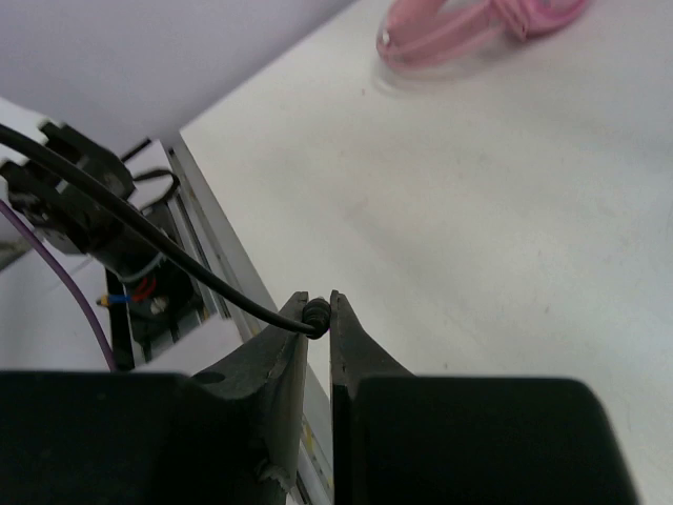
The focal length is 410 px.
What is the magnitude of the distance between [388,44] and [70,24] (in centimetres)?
42.4

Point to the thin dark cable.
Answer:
(158, 247)

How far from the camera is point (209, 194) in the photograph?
0.522 meters

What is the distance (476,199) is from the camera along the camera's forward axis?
1.045 feet

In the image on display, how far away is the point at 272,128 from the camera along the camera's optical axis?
21.51 inches

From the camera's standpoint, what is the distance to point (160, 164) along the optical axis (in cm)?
61.2

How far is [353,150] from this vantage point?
433 millimetres

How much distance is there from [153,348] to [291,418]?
12.23 inches

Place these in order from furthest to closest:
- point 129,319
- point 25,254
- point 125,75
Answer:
point 25,254
point 125,75
point 129,319

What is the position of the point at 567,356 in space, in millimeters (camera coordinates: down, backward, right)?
(53, -222, 125)

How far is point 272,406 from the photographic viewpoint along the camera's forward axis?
75 mm

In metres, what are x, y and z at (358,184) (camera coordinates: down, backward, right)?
(-0.071, -0.394, 0.020)

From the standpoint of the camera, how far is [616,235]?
25.2 cm

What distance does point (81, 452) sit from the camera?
0.030 m

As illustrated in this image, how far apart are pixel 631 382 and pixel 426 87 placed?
35.3 cm

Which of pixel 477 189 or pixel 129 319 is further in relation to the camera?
pixel 129 319

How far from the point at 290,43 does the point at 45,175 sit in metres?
0.482

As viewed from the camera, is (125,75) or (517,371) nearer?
(517,371)
